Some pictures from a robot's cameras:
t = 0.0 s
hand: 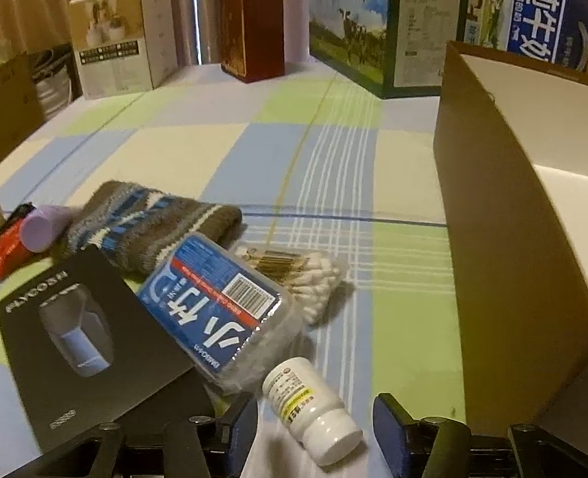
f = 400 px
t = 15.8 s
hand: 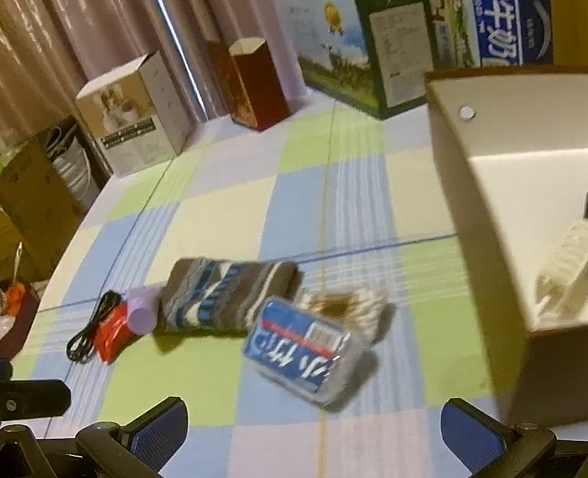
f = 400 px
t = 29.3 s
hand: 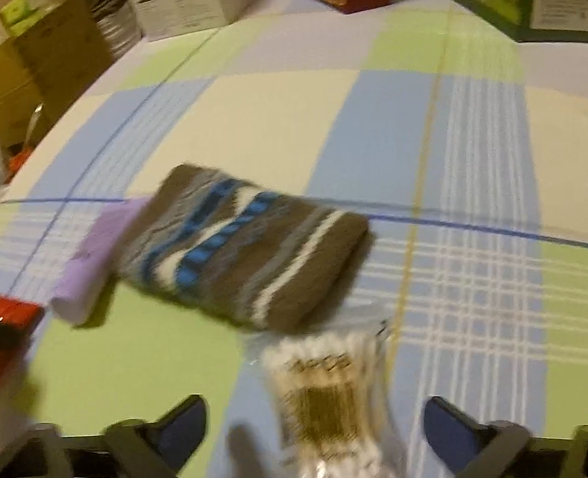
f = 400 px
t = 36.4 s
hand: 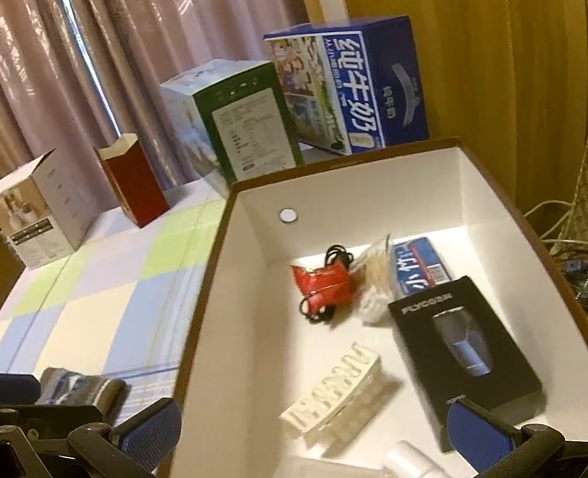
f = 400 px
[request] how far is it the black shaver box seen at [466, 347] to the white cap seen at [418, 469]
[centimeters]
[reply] 9.5
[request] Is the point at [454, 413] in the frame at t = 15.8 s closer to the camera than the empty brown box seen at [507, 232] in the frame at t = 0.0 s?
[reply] yes
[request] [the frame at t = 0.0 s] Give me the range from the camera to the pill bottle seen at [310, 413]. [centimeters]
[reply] 16.1
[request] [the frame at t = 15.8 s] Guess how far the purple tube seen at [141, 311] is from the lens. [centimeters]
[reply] 34.4
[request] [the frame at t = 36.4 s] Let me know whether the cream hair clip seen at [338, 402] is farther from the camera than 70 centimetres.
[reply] no
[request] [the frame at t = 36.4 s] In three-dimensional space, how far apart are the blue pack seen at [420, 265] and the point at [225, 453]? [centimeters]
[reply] 24.3
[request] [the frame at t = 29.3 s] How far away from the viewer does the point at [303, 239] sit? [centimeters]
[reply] 20.8
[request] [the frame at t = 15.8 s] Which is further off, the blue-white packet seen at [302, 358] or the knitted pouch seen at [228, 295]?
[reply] knitted pouch
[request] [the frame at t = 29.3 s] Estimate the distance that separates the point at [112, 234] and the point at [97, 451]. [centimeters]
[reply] 20.1
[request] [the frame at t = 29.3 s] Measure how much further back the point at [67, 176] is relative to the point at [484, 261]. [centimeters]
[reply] 14.5
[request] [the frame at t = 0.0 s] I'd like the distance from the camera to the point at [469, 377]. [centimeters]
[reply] 18.6
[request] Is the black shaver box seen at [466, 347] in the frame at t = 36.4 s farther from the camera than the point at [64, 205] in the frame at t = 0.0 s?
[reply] no
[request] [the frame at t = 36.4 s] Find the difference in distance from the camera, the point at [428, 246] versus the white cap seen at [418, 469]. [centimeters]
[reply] 16.7
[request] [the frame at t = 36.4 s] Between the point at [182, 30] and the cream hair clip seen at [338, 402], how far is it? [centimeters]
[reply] 140.4
